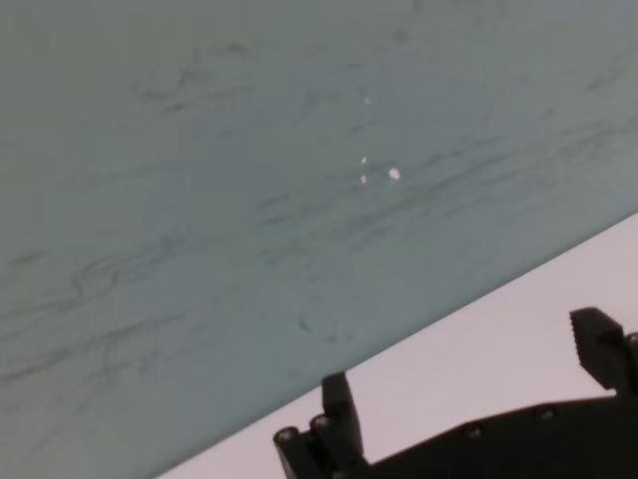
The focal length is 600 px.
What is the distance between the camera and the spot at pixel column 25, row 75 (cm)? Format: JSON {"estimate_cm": 33.8}
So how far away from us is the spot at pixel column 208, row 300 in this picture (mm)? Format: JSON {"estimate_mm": 399}
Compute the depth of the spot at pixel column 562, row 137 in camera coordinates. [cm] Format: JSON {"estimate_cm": 51.6}
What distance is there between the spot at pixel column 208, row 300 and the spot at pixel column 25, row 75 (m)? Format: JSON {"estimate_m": 0.170}
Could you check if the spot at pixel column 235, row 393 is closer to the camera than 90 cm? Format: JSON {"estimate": true}
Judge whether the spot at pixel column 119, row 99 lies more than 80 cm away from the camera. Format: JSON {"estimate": false}
